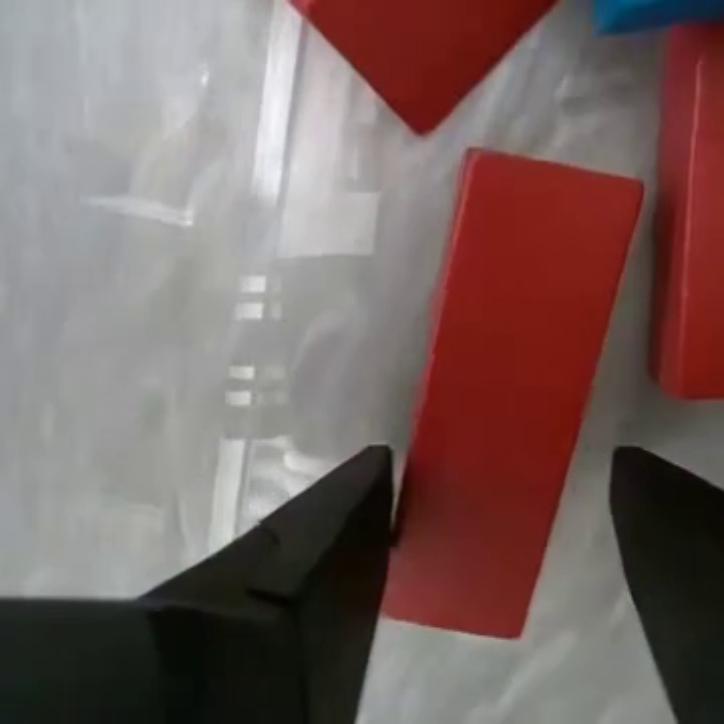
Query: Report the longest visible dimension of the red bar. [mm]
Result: 74
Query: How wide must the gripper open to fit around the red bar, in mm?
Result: 24
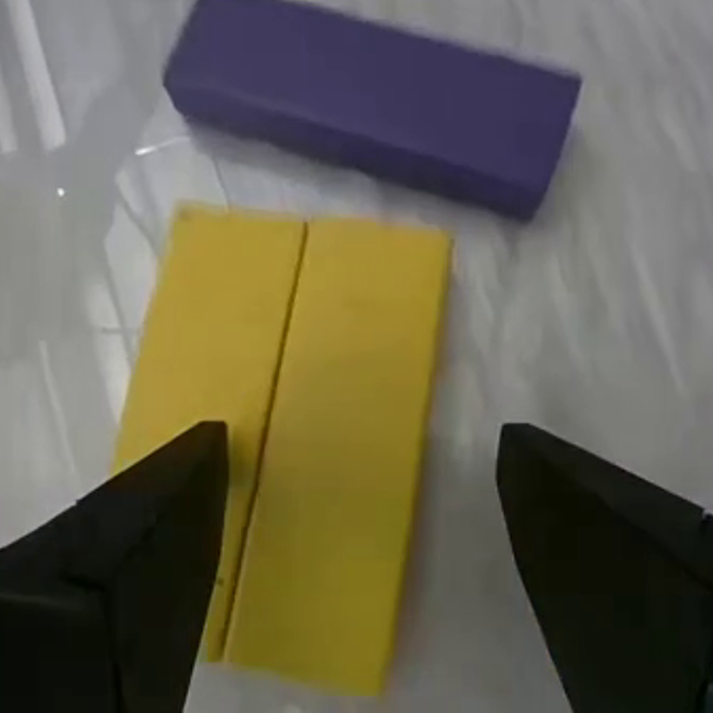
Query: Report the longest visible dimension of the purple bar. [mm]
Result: 77
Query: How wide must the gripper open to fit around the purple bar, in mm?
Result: 28
